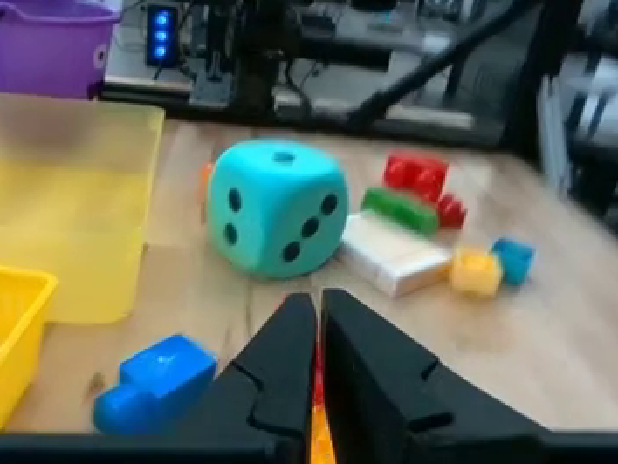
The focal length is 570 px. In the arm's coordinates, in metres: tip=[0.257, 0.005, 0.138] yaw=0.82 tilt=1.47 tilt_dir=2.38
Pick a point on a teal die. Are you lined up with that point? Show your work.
Teal die: at (278, 201)
Where the gripper would land if lowered straight down: below the image
Gap right in the image ≈ 0.011 m
Gap up in the image ≈ 0.254 m
Image right, in the arm's axes = (cos(yaw), sin(yaw)) = (cos(0.82), sin(0.82)) = (0.682, 0.731)
Image up, in the arm's axes = (-sin(yaw), cos(yaw)) = (-0.731, 0.682)
Move = gap right · image right + gap up · image up = 0.011 · (0.682, 0.731) + 0.254 · (-0.731, 0.682) = (-0.178, 0.181) m
New position = tip + move = (0.257, 0.005) + (-0.178, 0.181) = (0.079, 0.186) m
Length of the move = √((-0.178)² + 0.181²) = 0.254 m
Lined up (within 0.02 m)? 0.254 ≥ 0.02, so no
